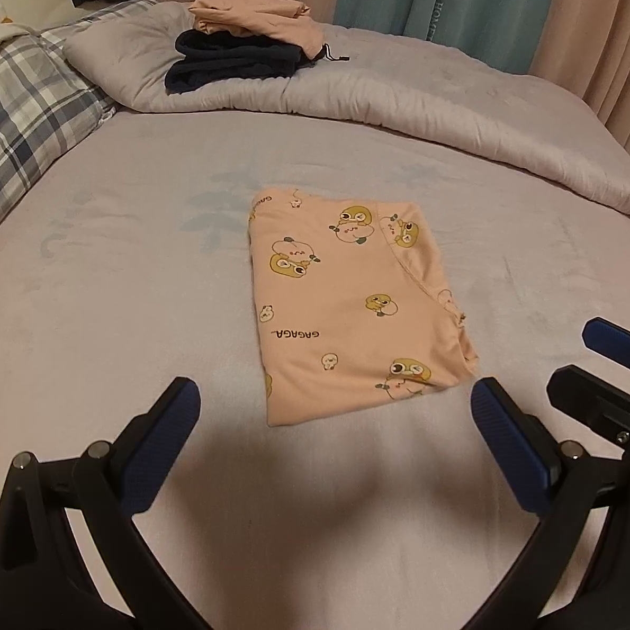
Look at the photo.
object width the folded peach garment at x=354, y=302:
12.9 centimeters.
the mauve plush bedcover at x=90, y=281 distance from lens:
21.0 centimeters.
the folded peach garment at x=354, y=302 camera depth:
20.6 centimeters.
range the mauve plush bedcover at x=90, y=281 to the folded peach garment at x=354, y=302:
20.9 centimeters.
